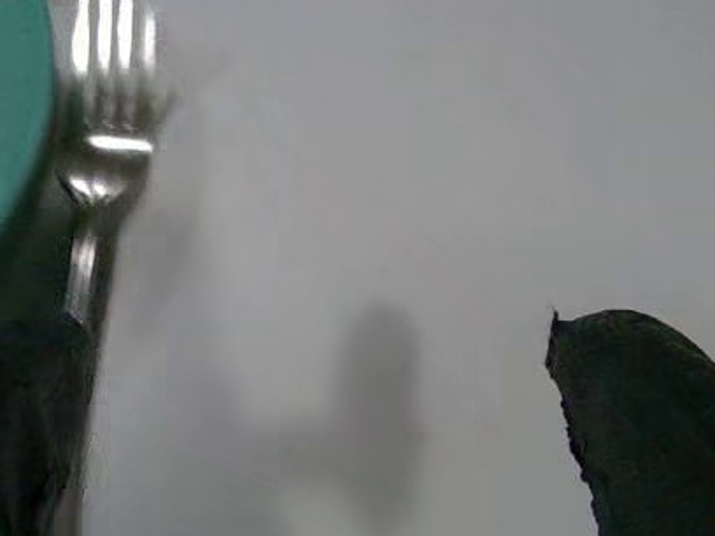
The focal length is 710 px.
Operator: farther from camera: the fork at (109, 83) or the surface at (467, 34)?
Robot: surface at (467, 34)
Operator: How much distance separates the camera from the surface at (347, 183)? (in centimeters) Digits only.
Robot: 19.6
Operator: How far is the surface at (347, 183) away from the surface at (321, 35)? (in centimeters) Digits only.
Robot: 5.9
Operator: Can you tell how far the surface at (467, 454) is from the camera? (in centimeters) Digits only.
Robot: 16.2
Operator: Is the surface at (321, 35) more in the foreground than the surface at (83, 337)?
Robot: nope
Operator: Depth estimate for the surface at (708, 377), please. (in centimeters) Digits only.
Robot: 8.1
